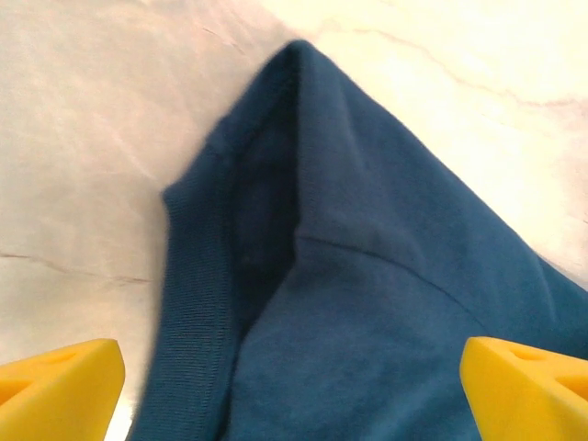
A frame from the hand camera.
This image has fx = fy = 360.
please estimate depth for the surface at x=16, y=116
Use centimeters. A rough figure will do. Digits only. 10
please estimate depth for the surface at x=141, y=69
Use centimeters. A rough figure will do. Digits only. 12
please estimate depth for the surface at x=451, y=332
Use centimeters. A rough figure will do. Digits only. 17
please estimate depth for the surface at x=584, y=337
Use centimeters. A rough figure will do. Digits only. 21
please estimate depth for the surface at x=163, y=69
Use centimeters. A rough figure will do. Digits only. 12
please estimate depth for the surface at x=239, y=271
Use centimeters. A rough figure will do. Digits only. 13
